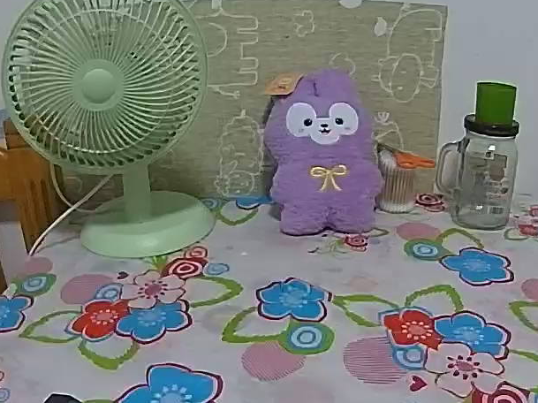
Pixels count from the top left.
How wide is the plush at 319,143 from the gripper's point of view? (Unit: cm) 12.5 cm
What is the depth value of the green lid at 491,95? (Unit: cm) 62.8 cm
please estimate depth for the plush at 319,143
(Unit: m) 0.654 m
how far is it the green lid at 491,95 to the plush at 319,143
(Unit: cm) 22.2 cm
